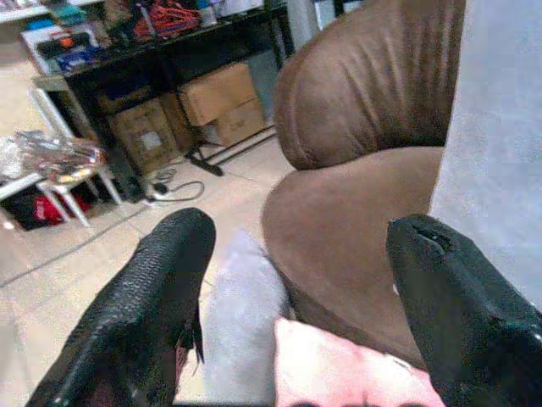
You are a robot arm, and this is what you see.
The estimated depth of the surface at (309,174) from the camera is 0.854 m.
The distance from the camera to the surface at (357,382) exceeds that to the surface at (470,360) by 0.388 m.
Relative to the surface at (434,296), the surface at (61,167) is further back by 1.585 m.
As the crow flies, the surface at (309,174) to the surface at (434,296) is 0.785 m.
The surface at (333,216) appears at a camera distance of 0.644 m.
